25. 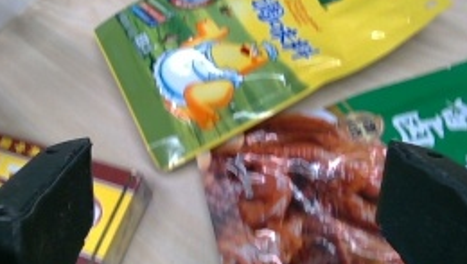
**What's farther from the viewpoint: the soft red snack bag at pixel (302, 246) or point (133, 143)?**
Point (133, 143).

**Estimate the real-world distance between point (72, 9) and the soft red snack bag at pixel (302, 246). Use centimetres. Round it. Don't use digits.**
Twenty-six centimetres.

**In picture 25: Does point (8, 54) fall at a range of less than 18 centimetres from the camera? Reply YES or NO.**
NO.

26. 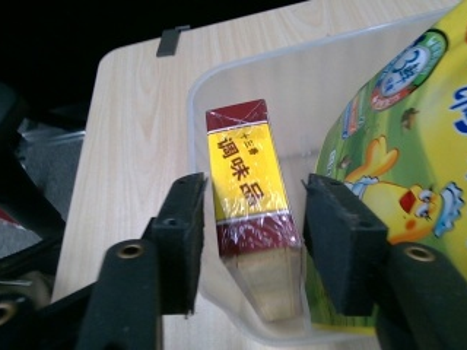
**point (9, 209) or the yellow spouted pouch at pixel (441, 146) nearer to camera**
The yellow spouted pouch at pixel (441, 146).

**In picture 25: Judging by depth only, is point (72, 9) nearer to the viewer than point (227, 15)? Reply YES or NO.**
NO.

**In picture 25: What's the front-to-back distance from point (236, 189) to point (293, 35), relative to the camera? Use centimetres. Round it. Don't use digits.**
Five centimetres.

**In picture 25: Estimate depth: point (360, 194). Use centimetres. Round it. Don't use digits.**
Twenty centimetres.

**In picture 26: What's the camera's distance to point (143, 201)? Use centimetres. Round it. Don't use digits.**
Twenty-six centimetres.

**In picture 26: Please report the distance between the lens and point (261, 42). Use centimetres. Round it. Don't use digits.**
Thirty-three centimetres.

